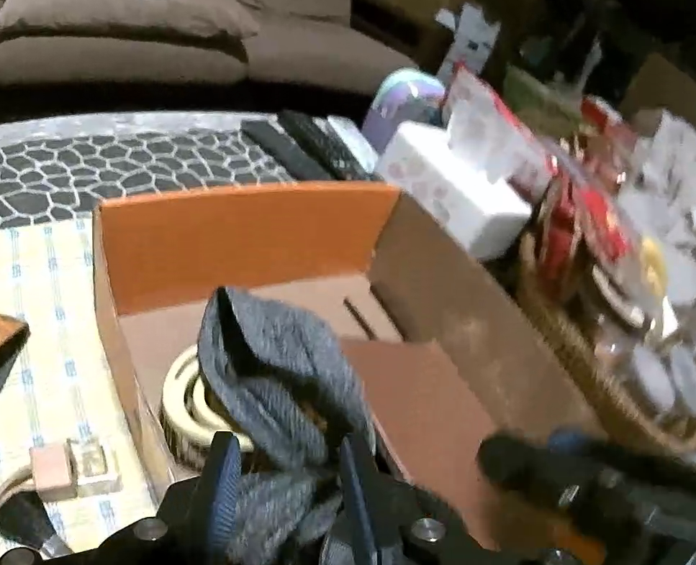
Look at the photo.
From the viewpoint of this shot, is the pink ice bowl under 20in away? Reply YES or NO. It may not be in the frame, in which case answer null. null
Could you estimate how far the flat brown box is from the camera? I need it in inches. It may not be in the frame, in which case answer null. The distance from the camera to the flat brown box comes out to 9.9in.
How far are the grey knit cloth at x=286, y=364 and pixel x=643, y=268 from each other? I need it in inches. It may not be in the frame, in which case answer null. Straight-line distance, the grey knit cloth at x=286, y=364 to pixel x=643, y=268: 15.8in.
Find the open orange box and give the pixel. It may not be in the frame, in which case answer null. x=242, y=244
